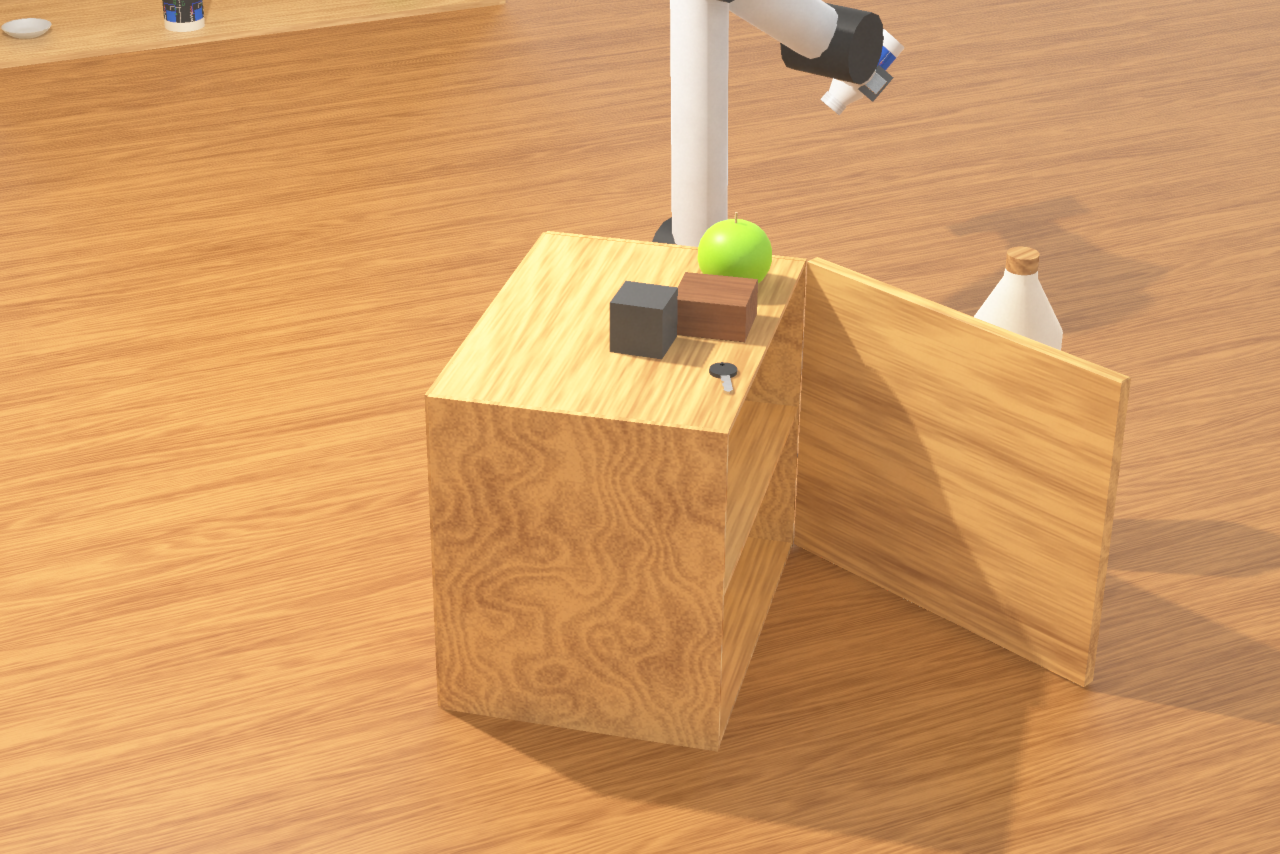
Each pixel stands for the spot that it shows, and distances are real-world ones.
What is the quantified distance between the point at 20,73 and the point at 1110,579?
6.586 ft

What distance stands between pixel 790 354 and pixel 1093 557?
0.35 meters

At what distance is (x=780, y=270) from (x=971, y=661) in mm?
397

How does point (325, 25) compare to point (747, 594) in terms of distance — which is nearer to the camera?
point (747, 594)

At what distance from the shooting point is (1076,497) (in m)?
1.92

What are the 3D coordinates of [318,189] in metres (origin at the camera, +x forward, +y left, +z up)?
(3.012, 0.434, 0.321)

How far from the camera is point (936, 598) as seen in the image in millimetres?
2086

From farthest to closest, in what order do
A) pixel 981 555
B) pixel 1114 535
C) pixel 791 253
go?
pixel 791 253, pixel 1114 535, pixel 981 555

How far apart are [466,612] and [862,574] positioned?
437 millimetres

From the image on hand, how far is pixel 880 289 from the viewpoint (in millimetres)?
2005

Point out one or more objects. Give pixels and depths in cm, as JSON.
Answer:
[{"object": "key", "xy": [724, 374], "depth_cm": 184.4}, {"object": "block", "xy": [716, 306], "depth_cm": 189.6}]

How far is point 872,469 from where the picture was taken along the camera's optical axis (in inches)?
82.26

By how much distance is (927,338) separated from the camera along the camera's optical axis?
1984 millimetres

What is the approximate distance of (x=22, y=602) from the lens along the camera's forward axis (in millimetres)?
2104

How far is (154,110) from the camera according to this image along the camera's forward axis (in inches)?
128.98

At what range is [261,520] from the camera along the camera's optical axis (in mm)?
2241

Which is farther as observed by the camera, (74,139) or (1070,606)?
(74,139)

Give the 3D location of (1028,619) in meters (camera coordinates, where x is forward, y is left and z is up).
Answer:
(2.011, -0.350, -0.174)
